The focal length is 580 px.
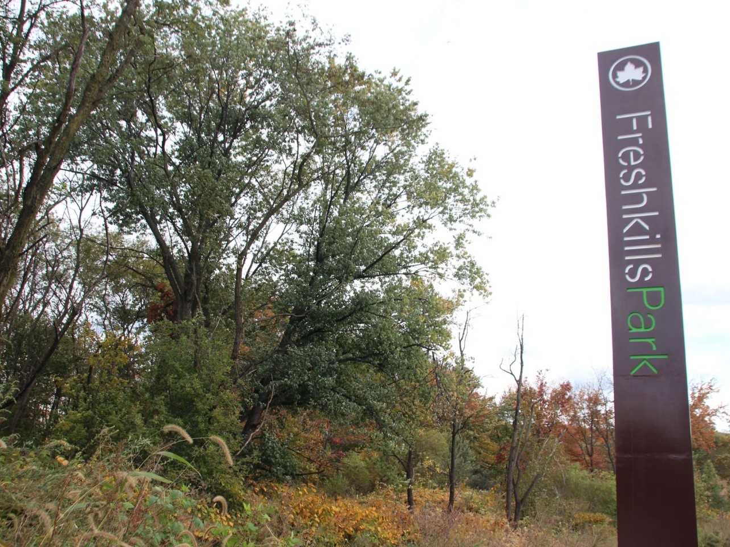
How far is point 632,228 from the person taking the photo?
6578mm

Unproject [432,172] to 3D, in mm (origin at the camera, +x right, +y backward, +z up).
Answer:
(1941, -16752, 2918)

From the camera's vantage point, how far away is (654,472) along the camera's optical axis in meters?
5.98

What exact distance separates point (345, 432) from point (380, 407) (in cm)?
441

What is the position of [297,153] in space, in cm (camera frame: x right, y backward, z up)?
(-159, -1355, 282)

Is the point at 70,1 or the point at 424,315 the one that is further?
the point at 424,315

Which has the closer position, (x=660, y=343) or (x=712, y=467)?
(x=660, y=343)

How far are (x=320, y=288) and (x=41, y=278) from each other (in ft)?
32.6

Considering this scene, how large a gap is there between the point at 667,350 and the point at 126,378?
13.9 metres

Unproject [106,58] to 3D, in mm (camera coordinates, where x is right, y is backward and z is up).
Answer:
(-3142, -7012, 2607)

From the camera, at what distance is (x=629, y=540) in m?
5.92

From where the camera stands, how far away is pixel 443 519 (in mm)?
11978

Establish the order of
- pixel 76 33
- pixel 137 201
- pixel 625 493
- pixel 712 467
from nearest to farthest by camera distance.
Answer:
pixel 625 493, pixel 76 33, pixel 137 201, pixel 712 467

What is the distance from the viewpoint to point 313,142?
1487 cm

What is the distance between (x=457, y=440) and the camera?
22379 millimetres

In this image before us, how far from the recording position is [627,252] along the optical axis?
654 cm

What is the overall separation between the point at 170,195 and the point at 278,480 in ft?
25.7

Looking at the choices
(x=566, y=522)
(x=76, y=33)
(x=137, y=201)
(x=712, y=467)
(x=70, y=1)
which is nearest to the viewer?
(x=70, y=1)

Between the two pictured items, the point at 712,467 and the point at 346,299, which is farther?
the point at 712,467

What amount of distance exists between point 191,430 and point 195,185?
582 centimetres

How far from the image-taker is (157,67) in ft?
39.3

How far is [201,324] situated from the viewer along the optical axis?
14.2m

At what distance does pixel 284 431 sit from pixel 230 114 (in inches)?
352
